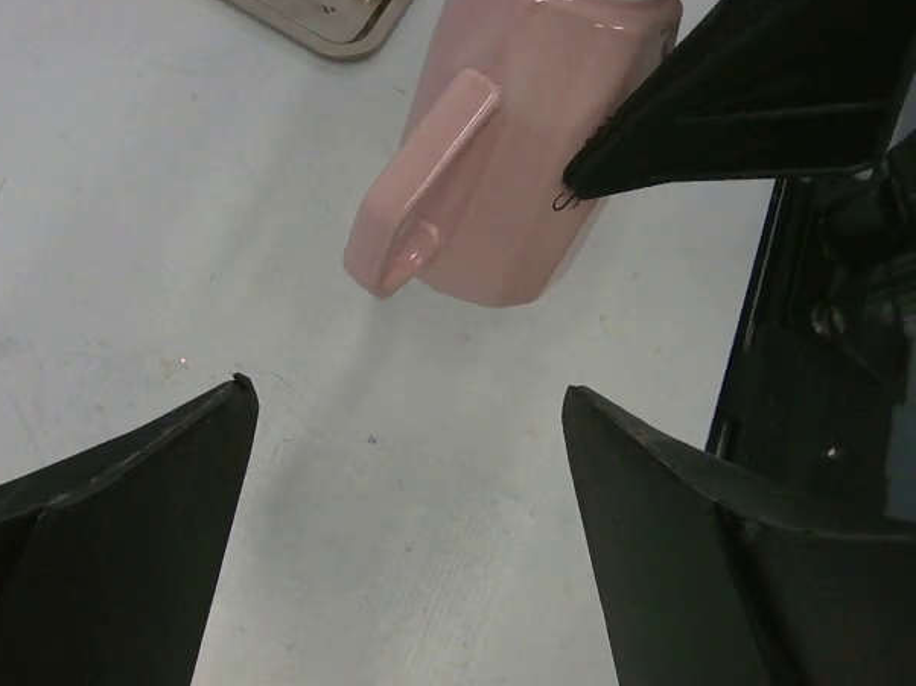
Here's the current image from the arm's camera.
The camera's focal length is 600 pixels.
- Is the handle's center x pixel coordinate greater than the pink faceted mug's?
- No
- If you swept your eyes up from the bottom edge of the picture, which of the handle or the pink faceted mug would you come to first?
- The handle
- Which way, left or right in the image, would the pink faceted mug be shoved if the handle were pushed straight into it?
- Right
